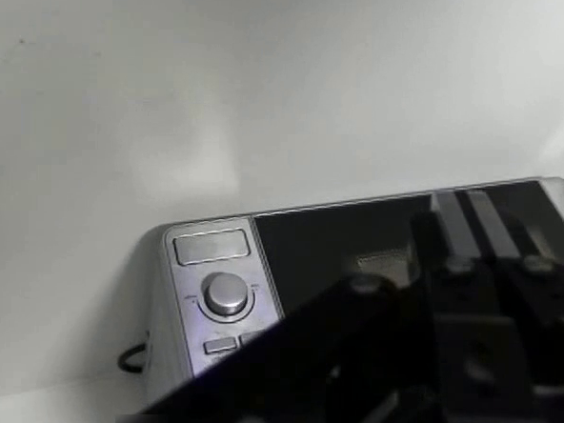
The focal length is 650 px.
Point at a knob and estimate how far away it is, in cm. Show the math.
Position in the image: (227, 294)
Edge pixels: (204, 298), (250, 291)
Span in pixels = √((250 - 204)² + (298 - 291)²) = 47 px
True span ≈ 3.5 cm
Distance = focal length × true span / span in pixels = 650 × 3.5 / 47 = 48.4 cm
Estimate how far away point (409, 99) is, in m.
0.534
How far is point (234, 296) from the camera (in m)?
0.499
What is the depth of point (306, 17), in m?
0.431
